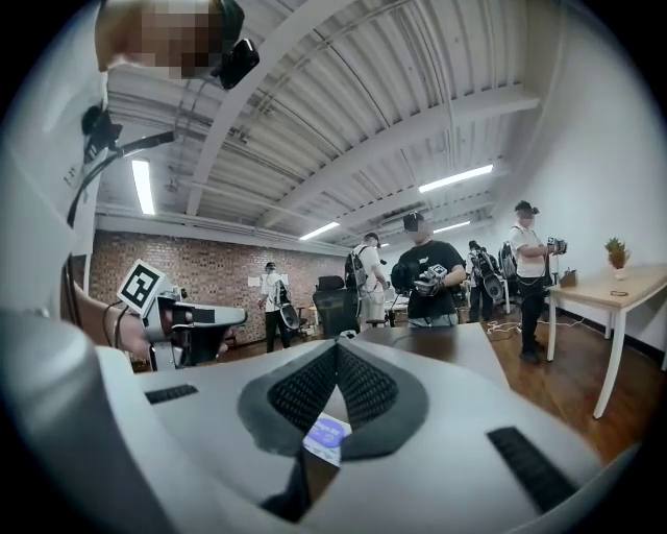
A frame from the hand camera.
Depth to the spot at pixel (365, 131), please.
1.65 m
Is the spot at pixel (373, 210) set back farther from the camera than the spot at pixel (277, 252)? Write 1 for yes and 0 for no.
0
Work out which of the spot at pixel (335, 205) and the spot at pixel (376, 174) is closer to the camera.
the spot at pixel (376, 174)
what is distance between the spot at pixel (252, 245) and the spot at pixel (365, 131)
3.36 m
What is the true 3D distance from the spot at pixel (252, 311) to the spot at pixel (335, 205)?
3.09 m
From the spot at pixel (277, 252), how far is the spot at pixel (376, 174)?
3.11 m
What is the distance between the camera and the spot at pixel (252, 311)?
3.31 m
